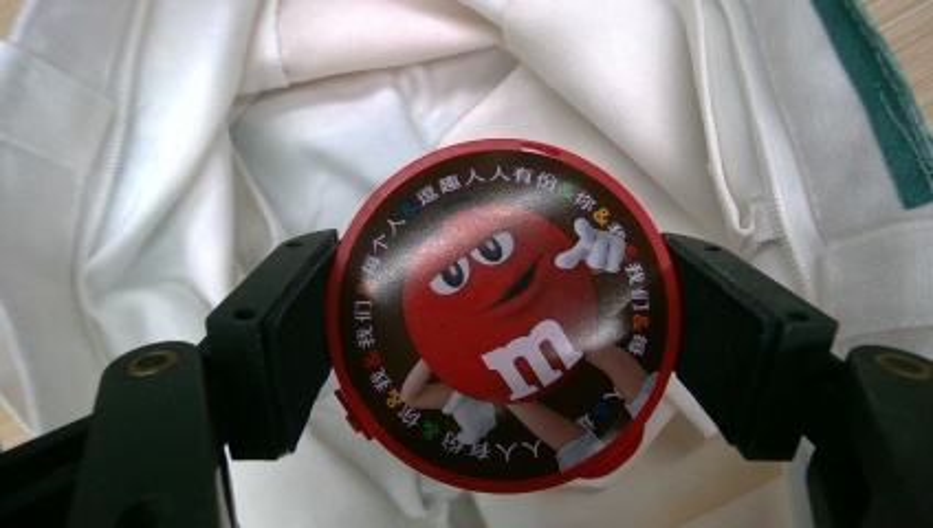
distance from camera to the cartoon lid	7.7 centimeters
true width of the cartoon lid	5.7 centimeters
